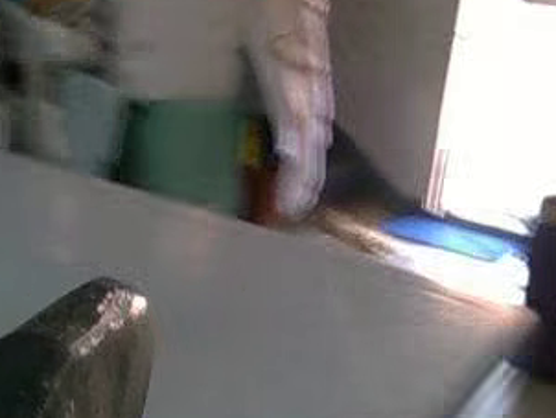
range to pixel (284, 354) = 464 mm
pixel (166, 218) depth = 783 mm
depth of pixel (83, 337) = 81 mm
